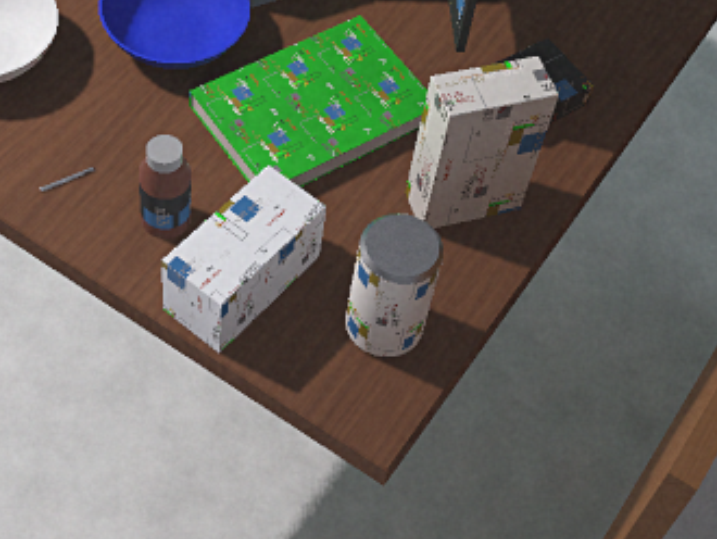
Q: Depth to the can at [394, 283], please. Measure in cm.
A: 107 centimeters
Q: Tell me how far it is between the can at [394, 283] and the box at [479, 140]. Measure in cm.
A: 16 centimeters
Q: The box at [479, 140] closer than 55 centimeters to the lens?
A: no
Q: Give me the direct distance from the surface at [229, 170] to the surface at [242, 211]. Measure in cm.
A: 13 centimeters
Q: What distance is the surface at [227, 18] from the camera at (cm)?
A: 134 centimeters
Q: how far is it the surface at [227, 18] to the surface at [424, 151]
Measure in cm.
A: 28 centimeters
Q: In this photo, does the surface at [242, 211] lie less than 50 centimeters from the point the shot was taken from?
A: no
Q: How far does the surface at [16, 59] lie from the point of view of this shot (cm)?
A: 130 centimeters
